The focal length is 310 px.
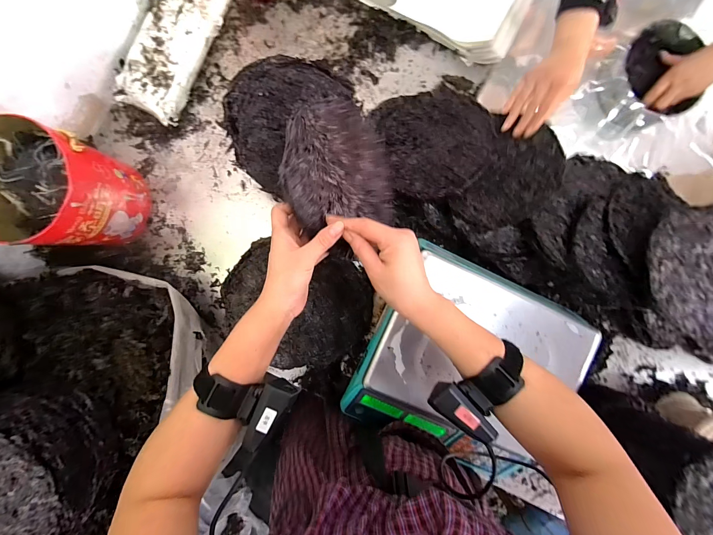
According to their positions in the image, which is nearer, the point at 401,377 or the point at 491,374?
the point at 491,374

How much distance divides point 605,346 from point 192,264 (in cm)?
89.0

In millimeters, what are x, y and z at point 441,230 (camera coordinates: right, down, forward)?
(165, -71, 605)

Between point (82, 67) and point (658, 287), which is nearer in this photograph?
point (658, 287)

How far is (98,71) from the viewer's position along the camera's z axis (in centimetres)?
54.0

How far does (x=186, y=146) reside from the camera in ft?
1.969

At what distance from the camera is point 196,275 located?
0.610 meters

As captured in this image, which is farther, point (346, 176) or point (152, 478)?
point (346, 176)

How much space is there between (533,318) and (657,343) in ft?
1.408

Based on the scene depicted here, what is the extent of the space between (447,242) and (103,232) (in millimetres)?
627

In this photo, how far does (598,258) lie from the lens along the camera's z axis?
50.5cm

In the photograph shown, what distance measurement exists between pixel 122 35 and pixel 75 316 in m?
0.494

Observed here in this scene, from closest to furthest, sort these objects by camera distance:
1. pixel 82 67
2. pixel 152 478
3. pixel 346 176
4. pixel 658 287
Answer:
1. pixel 152 478
2. pixel 346 176
3. pixel 658 287
4. pixel 82 67

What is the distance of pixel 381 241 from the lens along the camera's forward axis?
0.316 meters

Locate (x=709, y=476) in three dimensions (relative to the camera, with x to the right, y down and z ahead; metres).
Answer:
(0.491, 0.290, 0.431)

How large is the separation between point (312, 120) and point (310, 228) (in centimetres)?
12.7

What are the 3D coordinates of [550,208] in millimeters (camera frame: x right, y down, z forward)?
(333, -101, 533)

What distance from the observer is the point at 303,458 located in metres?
0.460

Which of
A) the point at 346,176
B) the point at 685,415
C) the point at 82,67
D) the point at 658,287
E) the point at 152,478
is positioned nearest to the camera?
the point at 152,478

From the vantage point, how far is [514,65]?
0.755 m

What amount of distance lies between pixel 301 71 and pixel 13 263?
24.70 inches

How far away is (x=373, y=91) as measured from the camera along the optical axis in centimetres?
63.1

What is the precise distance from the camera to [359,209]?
41.6cm
